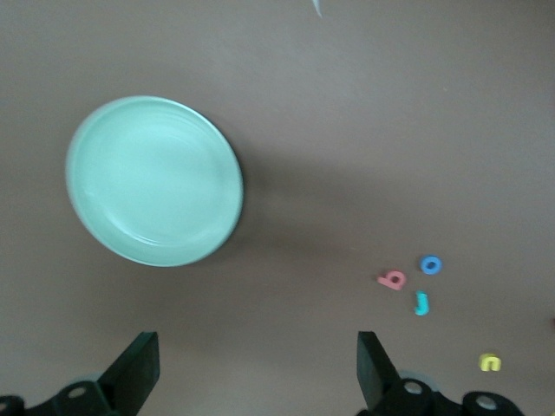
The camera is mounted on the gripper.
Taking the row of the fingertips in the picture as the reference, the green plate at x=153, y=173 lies above it.
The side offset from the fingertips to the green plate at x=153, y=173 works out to 14 centimeters left.
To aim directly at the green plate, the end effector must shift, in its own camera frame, up.
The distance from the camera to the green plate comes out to 40 centimeters.
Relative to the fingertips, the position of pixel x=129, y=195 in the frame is higher.
